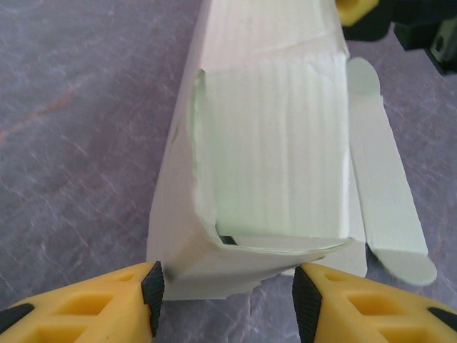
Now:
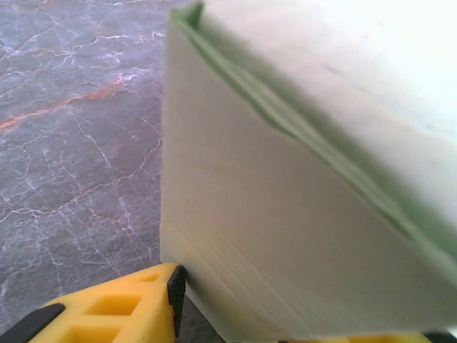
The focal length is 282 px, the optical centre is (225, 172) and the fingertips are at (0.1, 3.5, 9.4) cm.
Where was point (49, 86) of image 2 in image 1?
[16, 105]
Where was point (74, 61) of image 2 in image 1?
[28, 80]
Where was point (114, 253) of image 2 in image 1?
[109, 209]
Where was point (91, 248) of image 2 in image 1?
[93, 210]
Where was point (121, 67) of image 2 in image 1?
[69, 78]
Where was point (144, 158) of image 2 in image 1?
[110, 144]
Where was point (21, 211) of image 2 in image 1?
[34, 198]
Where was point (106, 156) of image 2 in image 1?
[81, 147]
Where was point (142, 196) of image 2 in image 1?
[117, 170]
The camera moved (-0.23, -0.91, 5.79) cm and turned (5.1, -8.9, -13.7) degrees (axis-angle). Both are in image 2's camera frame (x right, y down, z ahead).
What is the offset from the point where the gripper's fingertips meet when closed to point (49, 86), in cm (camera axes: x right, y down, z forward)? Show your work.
Same point in image 1: (16, 105)
Lens distortion: small
Without the rotation = (16, 105) rotated by (-5.1, 8.9, 13.7) degrees = (97, 98)
Disparity in x = 97 - 49 = 48 px
Pixels from centre = 97 - 225 = -128 px
Depth = (focal length × move right - pixels from centre × move ahead) / disparity = (282 × (-0.23) - (-128) × 5.79) / 48 = (-64.86 - (-741.12)) / 48 = 676.26 / 48 = 14.1 cm
Right of the camera = (x - centre x) × depth / focal length = (49 - 225) × 14.1 / 282 = -8.8 cm
Down from the camera = (y - centre y) × depth / focal length = (86 - 172) × 14.1 / 282 = -4.3 cm
Offset = (right, down, depth) - fingertips = (-8.8, -4.3, 14.1) - (0.1, 3.5, 9.4) = (-8.9, -7.8, 4.7) cm
Between the fingers? no
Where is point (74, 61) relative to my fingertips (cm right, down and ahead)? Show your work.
Same point in image 1: (28, 80)
Lens distortion: small
Without the rotation = (28, 80) rotated by (-5.1, 8.9, 13.7) degrees = (112, 79)
Disparity in x = 112 - 74 = 38 px
Pixels from centre = 112 - 225 = -113 px
Depth = (focal length × move right - pixels from centre × move ahead) / disparity = (282 × (-0.23) - (-113) × 5.79) / 38 = (-64.86 - (-654.27)) / 38 = 589.41 / 38 = 15.5 cm
Right of the camera = (x - centre x) × depth / focal length = (74 - 225) × 15.5 / 282 = -8.3 cm
Down from the camera = (y - centre y) × depth / focal length = (61 - 172) × 15.5 / 282 = -6.1 cm
Offset = (right, down, depth) - fingertips = (-8.3, -6.1, 15.5) - (0.1, 3.5, 9.4) = (-8.4, -9.6, 6.1) cm
Between the fingers? no
